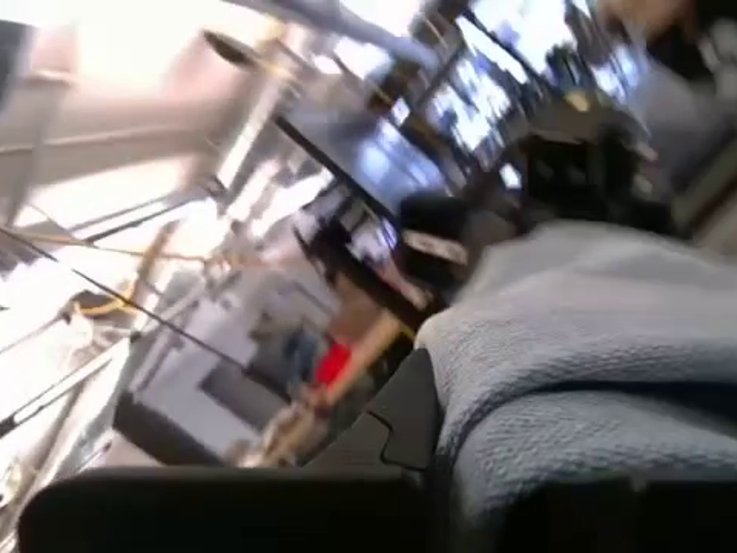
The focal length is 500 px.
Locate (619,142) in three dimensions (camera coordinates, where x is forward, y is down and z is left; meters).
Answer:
(0.245, -0.069, -0.129)

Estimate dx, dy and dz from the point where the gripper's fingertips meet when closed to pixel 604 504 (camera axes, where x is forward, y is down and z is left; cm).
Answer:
(-6.7, 0.0, -0.2)

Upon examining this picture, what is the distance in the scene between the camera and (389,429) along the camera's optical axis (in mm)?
66

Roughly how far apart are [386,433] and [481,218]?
0.799ft

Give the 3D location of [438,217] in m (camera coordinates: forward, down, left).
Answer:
(0.305, -0.036, -0.044)

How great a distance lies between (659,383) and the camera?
0.233 ft

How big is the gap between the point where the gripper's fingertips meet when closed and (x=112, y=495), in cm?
8.1

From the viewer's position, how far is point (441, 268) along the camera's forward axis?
0.31 meters

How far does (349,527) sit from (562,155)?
0.26 m

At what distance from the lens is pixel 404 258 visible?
12.66 inches

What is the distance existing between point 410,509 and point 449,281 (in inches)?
10.87

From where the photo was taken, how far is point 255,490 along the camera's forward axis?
3.5cm

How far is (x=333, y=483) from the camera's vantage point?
0.04m

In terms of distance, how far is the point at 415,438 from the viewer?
6.4 centimetres

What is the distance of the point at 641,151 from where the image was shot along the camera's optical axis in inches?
9.75

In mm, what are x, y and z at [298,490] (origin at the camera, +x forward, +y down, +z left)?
(34, 15, 5)

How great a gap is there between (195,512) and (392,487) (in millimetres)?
14

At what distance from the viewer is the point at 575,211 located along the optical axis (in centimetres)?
26.2
